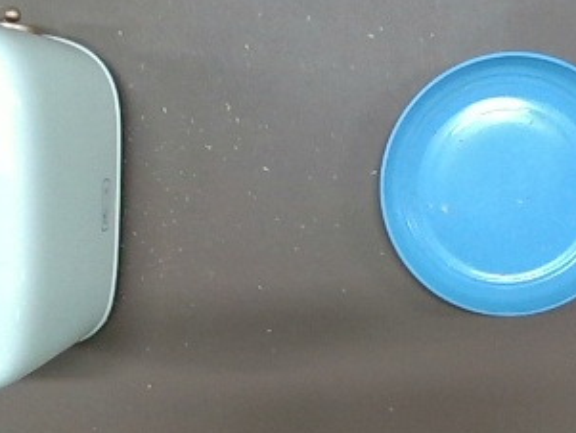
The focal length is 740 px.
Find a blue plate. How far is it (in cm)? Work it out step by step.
Pixel: (509, 167)
Endpoints: (510, 52), (510, 315)
Span in the image = 315 - 52 = 263 px
Physical span ≈ 19.9 cm
Distance = focal length · physical span / span in the image = 740 · 19.9 / 263 = 56.0 cm
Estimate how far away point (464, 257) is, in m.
0.581
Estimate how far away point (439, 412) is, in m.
0.612
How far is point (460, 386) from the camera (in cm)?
60.8
